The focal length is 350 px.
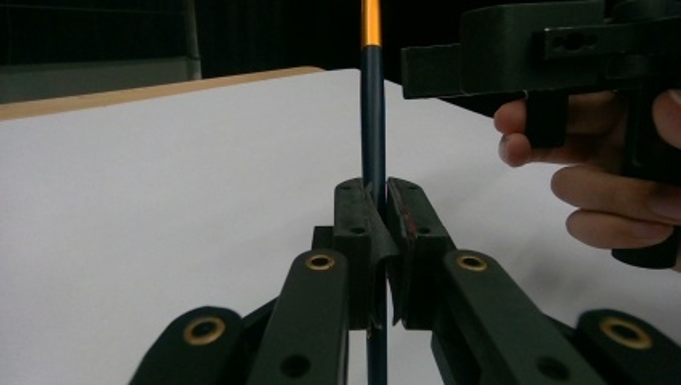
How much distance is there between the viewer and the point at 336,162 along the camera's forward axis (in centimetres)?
31.5

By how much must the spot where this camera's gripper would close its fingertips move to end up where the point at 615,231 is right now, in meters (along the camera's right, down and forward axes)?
(0.111, 0.010, 0.039)

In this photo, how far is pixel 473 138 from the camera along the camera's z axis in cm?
41.1

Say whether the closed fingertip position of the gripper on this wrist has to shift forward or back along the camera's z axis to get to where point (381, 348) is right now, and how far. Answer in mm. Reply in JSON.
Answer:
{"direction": "back", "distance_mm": 21}

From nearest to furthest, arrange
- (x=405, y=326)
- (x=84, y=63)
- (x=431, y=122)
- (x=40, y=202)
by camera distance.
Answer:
1. (x=405, y=326)
2. (x=40, y=202)
3. (x=431, y=122)
4. (x=84, y=63)

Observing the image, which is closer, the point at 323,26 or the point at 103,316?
the point at 103,316

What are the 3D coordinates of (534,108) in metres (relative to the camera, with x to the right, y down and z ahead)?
(0.094, -0.041, 0.169)

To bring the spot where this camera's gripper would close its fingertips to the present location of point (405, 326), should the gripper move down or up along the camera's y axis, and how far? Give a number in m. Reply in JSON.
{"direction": "down", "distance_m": 0.024}

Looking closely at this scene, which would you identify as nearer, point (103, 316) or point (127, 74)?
point (103, 316)

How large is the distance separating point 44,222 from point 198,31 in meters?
1.661

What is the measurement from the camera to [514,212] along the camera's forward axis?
28.7 cm

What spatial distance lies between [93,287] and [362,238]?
166 millimetres

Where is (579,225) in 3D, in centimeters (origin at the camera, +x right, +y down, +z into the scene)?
(11.3, 1.5, 16.5)

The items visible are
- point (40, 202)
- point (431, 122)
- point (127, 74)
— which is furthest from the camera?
point (127, 74)

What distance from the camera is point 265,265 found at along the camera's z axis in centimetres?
20.2

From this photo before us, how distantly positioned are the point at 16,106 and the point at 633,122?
515 mm

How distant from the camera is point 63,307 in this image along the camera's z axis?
163mm

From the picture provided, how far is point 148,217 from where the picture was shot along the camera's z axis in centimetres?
22.2

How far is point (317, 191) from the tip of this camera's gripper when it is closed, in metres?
0.162

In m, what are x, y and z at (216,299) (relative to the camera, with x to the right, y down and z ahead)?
(-0.064, 0.054, 0.178)

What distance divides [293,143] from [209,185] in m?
0.100

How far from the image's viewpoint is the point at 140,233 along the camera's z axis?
0.209 meters

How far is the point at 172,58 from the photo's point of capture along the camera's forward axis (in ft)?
5.177

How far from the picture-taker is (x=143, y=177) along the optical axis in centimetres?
25.7

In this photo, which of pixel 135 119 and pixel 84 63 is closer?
pixel 135 119

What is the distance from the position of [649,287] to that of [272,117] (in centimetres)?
35.0

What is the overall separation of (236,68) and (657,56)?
2271 mm
